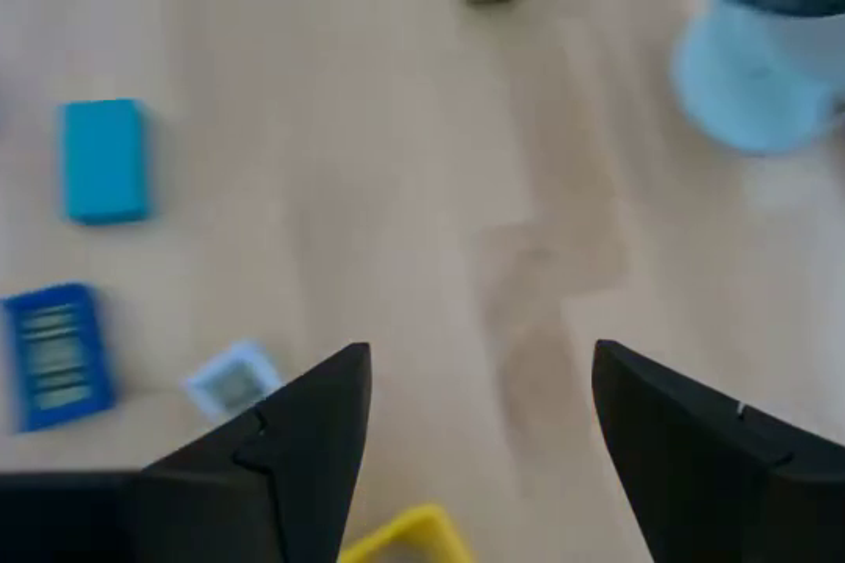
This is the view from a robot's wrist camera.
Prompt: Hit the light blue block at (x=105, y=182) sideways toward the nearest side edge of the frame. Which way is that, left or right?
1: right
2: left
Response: 2

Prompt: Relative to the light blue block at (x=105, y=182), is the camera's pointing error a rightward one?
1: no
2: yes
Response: 2

